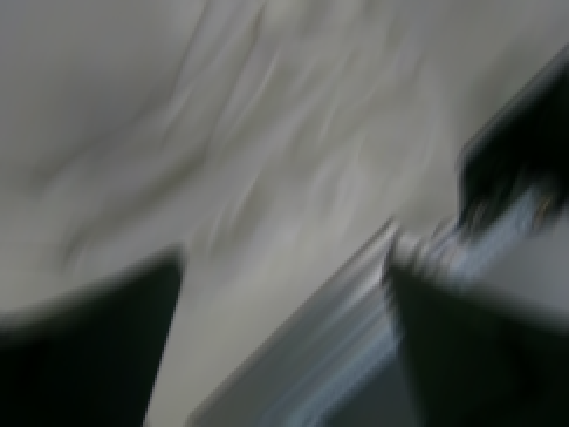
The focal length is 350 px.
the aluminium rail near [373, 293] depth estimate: 33.1 centimetres.
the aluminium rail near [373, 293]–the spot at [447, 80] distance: 19.3 centimetres.
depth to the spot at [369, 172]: 26.2 centimetres.
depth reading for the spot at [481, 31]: 25.4 centimetres.
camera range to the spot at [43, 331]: 6.9 centimetres.
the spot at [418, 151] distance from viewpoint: 25.1 centimetres.
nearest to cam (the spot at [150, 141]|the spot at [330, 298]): The spot at [150, 141].
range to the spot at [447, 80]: 26.2 centimetres.
